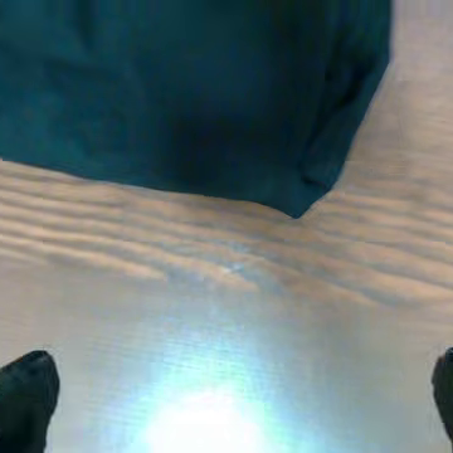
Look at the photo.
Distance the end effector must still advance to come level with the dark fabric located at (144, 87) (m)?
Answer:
0.189 m
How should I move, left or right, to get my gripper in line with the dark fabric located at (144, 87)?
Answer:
left
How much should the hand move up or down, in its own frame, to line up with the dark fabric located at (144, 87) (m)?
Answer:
up by 0.039 m
